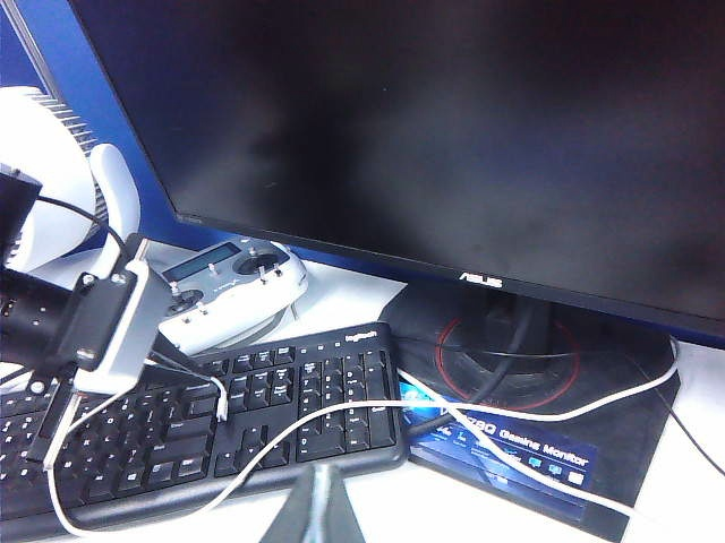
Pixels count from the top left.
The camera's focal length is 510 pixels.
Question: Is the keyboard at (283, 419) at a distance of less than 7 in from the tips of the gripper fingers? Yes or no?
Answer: no

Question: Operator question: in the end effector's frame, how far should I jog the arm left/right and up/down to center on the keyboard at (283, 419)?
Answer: left 2.6 in; down 9.6 in

